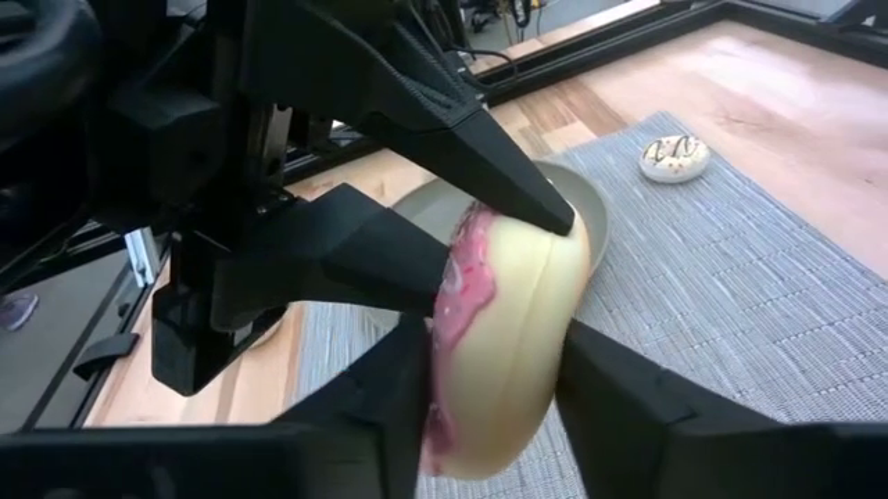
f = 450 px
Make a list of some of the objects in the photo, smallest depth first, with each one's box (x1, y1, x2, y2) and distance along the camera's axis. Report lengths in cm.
1. gray woven placemat: [294, 114, 888, 499]; 27.9 cm
2. white frosted donut: [640, 134, 710, 183]; 34.3 cm

